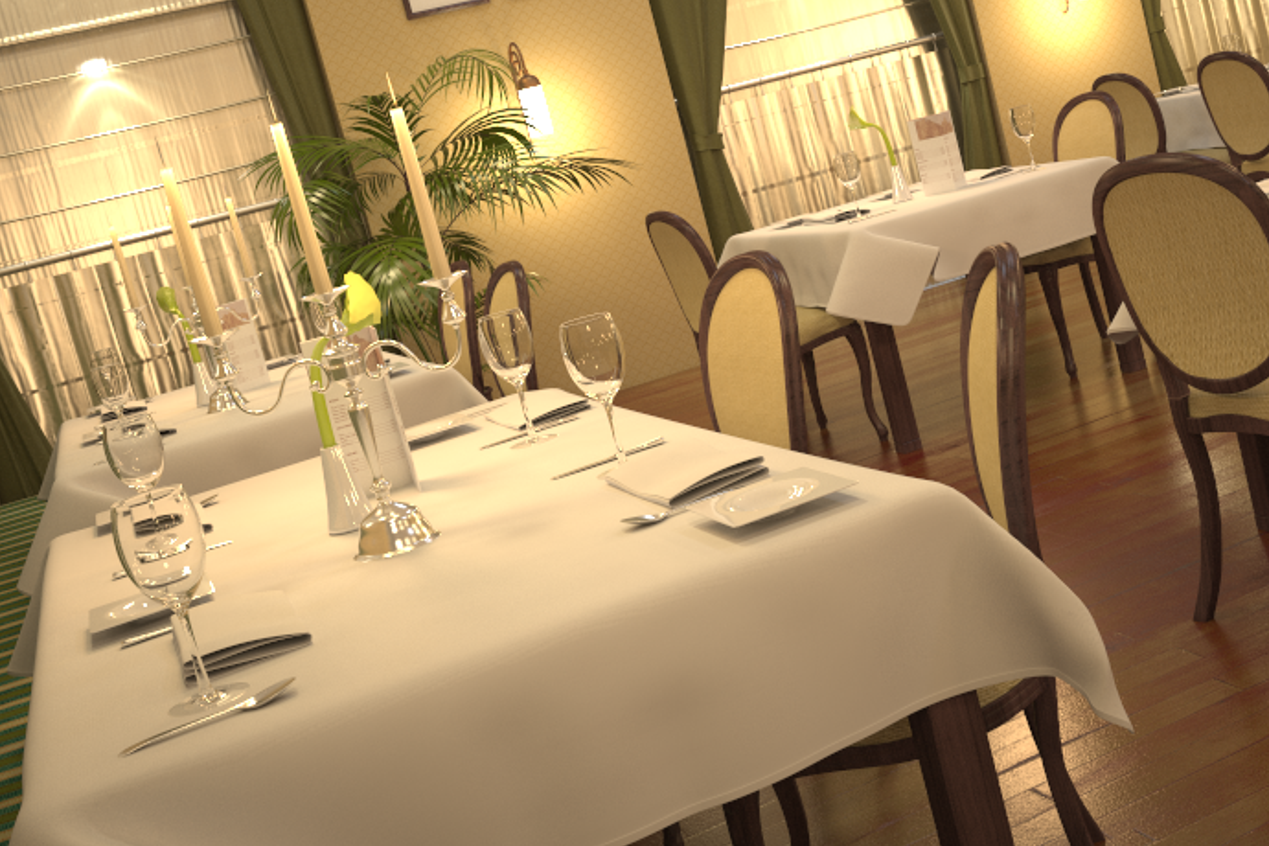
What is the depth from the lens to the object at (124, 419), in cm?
506.0
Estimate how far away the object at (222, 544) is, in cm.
256.6
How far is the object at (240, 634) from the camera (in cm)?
195.0
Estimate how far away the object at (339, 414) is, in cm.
266.5
